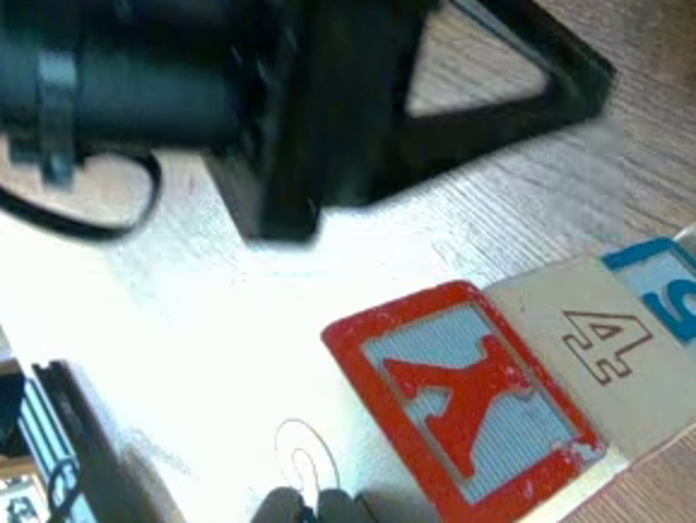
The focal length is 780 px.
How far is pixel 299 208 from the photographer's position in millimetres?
144

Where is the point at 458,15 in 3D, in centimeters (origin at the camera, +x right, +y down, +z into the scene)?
(3.7, -8.4, 26.7)

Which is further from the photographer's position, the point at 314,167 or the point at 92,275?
the point at 92,275

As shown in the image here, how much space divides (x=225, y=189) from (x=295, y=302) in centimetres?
17.6

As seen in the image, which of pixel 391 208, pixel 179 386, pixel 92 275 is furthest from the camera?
pixel 92 275

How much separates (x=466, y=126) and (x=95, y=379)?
39.3 cm

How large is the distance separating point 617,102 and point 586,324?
0.121m

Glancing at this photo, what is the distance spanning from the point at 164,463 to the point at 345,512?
0.387 meters

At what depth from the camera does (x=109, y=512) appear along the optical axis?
47.0 centimetres

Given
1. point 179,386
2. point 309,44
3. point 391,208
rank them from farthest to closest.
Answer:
point 179,386
point 391,208
point 309,44

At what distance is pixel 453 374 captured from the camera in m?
0.108

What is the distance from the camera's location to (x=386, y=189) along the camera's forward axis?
0.176 m

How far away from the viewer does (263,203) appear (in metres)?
0.142

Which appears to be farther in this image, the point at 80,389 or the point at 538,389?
the point at 80,389

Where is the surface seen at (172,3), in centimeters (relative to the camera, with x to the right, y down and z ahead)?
(-3.3, -4.8, 14.3)

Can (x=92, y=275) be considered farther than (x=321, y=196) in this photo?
Yes

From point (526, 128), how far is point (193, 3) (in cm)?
9.1

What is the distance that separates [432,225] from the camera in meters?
0.283

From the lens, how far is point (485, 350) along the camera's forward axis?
0.372 ft

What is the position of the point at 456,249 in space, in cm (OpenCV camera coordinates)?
(3.7, -0.4, 27.6)

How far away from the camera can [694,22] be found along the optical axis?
8.26 inches

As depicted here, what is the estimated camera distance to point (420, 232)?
28.8 centimetres

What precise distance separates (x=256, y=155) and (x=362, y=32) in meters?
0.031
